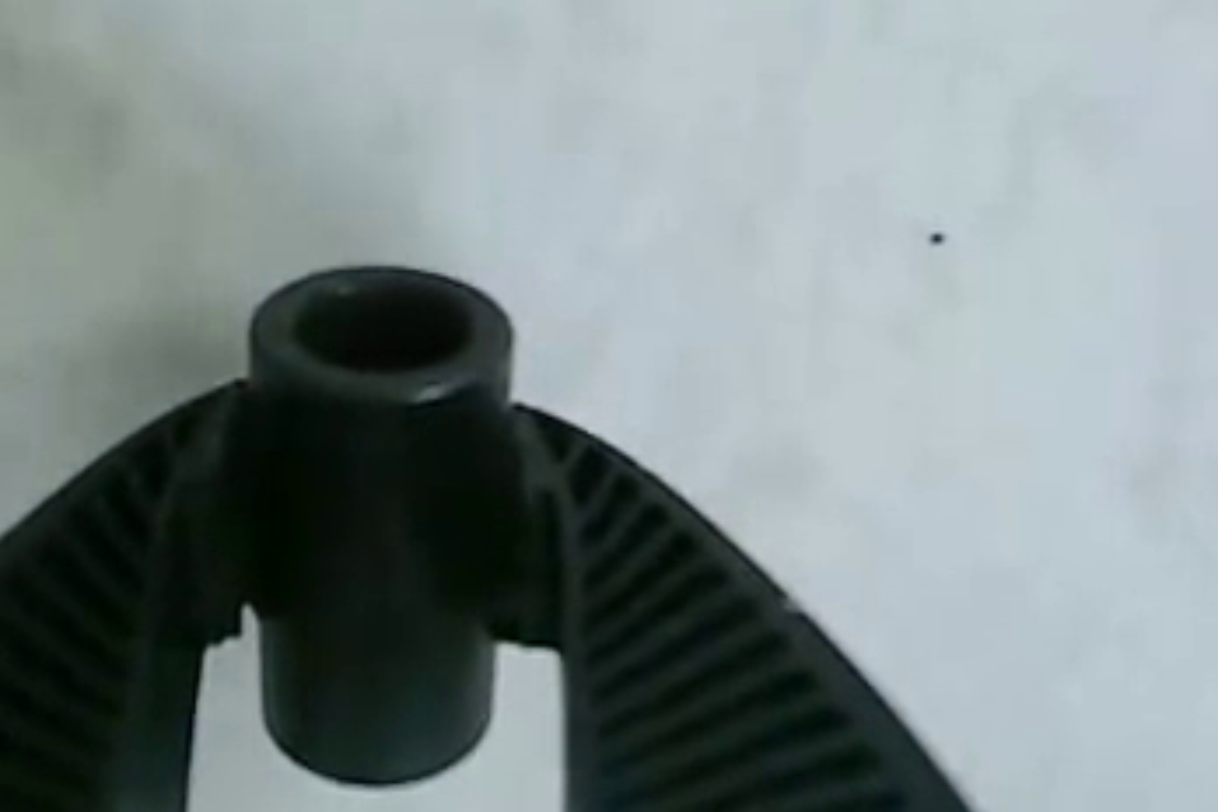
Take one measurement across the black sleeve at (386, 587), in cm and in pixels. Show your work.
Physical size ≈ 4.2 cm
Edge pixels: (357, 267), (404, 783)
Apparent size = √((404 - 357)² + (783 - 267)²) = 518 px
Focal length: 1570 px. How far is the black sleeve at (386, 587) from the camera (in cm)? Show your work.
Depth = focal length · physical size / apparent size = 1570 · 4.2 / 518 = 12.7 cm
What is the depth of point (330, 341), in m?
0.128
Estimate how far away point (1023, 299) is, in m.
0.153
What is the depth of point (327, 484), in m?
0.118
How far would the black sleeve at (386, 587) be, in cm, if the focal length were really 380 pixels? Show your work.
Depth = focal length · physical size / apparent size = 380 · 4.2 / 518 = 3.1 cm
